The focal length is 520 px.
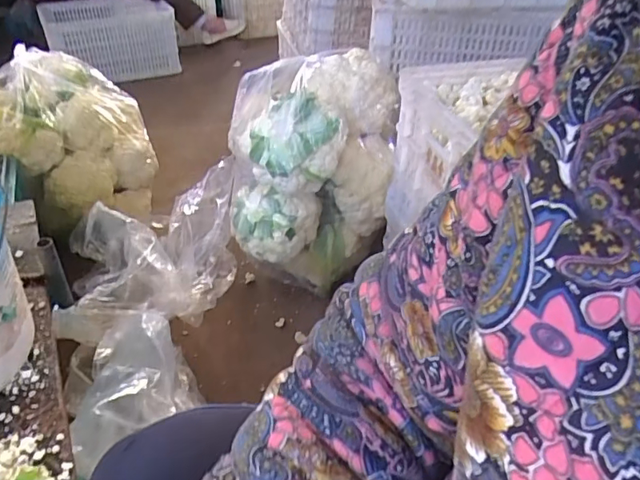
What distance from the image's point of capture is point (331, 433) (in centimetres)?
30.3

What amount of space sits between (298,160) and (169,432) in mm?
625

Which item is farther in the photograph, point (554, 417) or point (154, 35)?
point (154, 35)

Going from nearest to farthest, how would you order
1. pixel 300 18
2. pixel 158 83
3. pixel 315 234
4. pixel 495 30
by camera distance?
pixel 315 234 → pixel 495 30 → pixel 300 18 → pixel 158 83

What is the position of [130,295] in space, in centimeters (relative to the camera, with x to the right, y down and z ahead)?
(-35.9, 10.5, 97.7)

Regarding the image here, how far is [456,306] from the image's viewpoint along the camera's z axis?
252 mm

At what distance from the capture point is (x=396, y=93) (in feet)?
3.680

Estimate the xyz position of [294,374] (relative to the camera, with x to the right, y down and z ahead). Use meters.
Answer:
(-0.017, 0.088, 0.339)

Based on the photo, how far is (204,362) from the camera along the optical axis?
1008mm

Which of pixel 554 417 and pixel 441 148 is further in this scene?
pixel 441 148

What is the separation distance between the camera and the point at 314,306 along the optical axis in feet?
3.761

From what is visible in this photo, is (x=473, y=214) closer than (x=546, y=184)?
No

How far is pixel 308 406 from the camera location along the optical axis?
0.315 m

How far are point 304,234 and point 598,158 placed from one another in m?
0.897

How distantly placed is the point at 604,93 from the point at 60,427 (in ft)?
1.789

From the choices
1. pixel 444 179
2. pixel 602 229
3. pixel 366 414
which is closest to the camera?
pixel 602 229

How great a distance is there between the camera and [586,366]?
0.176 m

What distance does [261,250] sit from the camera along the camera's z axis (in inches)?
41.33

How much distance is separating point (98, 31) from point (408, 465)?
213.5 cm

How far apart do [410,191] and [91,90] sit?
86.3cm

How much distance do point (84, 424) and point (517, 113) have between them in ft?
2.265

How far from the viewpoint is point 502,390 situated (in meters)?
0.191

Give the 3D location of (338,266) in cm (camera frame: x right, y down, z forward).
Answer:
(4.0, 5.8, 111.0)
